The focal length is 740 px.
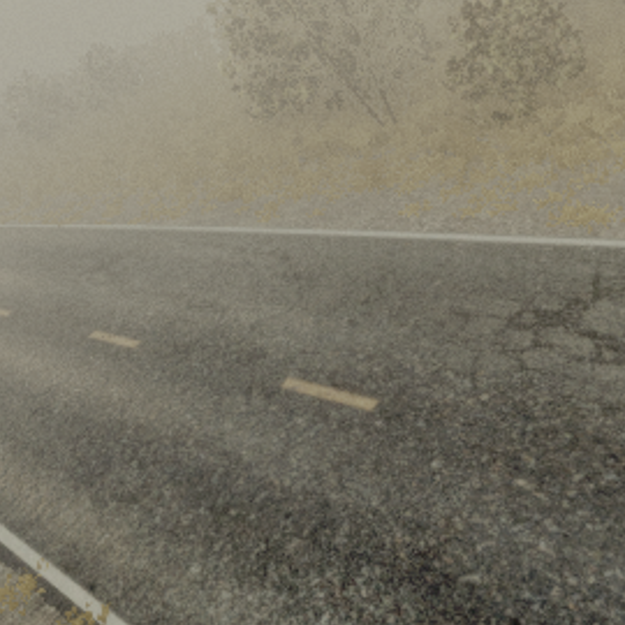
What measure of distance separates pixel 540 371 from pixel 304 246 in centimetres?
644

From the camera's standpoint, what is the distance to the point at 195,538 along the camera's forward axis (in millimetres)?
9096

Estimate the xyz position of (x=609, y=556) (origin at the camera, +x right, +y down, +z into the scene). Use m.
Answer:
(2.59, 2.09, 6.39)

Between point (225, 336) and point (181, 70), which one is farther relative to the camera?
point (181, 70)

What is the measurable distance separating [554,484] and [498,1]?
32.3 ft

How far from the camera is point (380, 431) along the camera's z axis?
8.93 m

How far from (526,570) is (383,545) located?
1.55 meters

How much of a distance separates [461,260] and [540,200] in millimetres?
1822

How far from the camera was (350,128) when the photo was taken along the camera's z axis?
683 inches

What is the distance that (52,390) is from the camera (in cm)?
1381

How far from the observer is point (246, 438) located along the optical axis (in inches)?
396

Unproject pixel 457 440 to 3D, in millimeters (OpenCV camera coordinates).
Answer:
(1632, 1400, 8238)

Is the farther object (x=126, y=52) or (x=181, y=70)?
(x=126, y=52)

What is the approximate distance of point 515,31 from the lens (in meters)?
13.5

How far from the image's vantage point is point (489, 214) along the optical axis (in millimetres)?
12150

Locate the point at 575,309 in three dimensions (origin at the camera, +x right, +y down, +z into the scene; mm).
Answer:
(3301, -68, 9066)

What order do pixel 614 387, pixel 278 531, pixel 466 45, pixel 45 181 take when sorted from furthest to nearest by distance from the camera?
pixel 45 181, pixel 466 45, pixel 278 531, pixel 614 387

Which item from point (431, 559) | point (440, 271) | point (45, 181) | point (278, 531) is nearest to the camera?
point (431, 559)

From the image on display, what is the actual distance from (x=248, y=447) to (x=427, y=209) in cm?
576

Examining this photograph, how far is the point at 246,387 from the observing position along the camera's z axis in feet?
36.0

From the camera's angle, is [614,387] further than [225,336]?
No

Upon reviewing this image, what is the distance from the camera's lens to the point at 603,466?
710cm
